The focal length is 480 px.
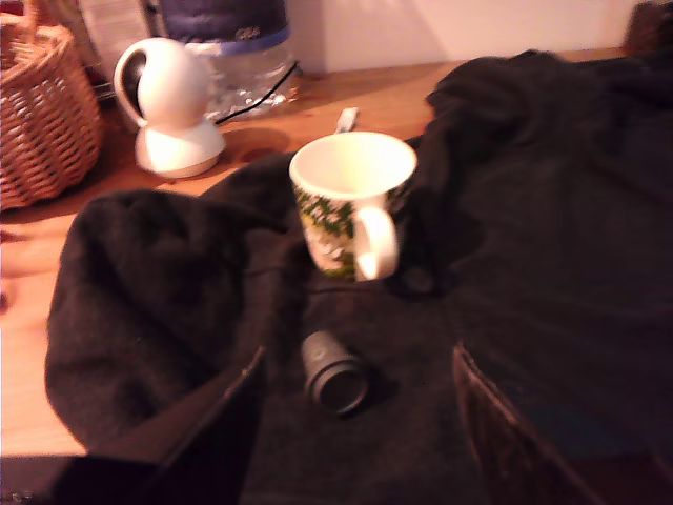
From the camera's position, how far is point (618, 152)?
454 mm

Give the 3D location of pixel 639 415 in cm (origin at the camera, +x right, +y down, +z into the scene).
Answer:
(16.0, 8.6, 25.2)

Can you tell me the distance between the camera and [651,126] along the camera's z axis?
0.491m

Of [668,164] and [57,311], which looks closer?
[57,311]

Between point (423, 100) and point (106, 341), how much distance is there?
0.464 m

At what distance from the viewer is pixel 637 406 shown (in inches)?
10.09

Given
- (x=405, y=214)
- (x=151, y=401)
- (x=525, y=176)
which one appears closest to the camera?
(x=151, y=401)

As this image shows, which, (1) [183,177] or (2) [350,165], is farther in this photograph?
(1) [183,177]

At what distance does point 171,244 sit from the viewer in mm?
307

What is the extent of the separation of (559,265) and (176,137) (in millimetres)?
347

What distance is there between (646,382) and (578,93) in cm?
33.5

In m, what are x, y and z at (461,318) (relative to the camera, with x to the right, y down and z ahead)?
(0.081, 0.042, 0.308)

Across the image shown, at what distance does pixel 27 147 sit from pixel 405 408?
36.3 cm

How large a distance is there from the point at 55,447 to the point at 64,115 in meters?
0.292

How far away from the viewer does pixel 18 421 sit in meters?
0.266

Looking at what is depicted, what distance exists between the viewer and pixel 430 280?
33.4cm

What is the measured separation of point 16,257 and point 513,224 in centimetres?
39.5

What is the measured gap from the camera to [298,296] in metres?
0.325

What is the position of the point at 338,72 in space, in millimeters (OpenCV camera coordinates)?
(4, -254, 673)

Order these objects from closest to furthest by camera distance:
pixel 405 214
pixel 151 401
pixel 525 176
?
pixel 151 401
pixel 405 214
pixel 525 176

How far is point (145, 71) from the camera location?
1.345 feet

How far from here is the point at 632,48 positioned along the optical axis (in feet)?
2.296

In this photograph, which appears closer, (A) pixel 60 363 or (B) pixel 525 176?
(A) pixel 60 363
